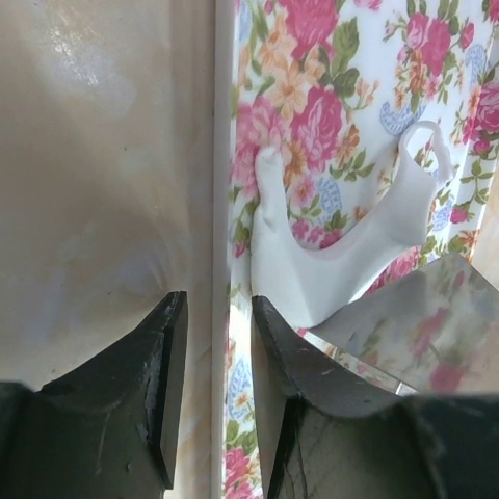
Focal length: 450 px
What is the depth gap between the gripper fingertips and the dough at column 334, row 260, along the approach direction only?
1.6 in.

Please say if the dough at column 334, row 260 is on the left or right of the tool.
Right.

